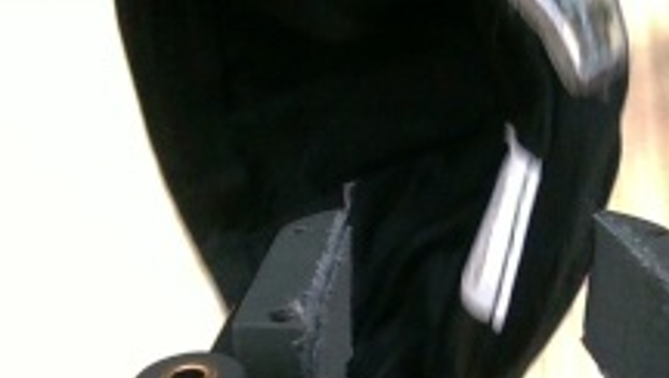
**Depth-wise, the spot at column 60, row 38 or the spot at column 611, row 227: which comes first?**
The spot at column 611, row 227 is closer to the camera.

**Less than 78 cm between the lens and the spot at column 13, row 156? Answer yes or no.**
yes

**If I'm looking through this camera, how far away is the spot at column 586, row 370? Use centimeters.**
24.5 cm from the camera.

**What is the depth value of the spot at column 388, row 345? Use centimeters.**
That's 24.3 cm.

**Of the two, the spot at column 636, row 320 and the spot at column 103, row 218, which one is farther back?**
the spot at column 103, row 218

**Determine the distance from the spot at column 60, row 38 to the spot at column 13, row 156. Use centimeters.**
I get 9.8 cm.

